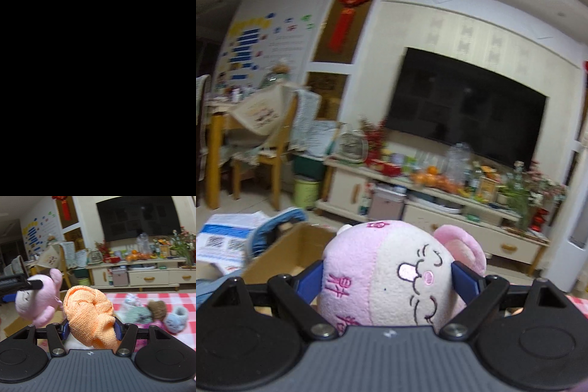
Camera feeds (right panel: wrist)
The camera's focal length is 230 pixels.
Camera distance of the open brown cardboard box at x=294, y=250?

0.36 meters

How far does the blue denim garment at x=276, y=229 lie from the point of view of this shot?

0.51 meters

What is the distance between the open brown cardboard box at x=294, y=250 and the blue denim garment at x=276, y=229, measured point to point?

0.19 meters

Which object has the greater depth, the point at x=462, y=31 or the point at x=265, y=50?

the point at x=265, y=50

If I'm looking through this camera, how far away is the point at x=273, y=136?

1.29 meters

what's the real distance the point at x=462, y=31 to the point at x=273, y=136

1.62 meters

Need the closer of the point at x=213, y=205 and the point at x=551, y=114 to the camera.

the point at x=213, y=205

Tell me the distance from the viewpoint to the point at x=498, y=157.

1.51 meters

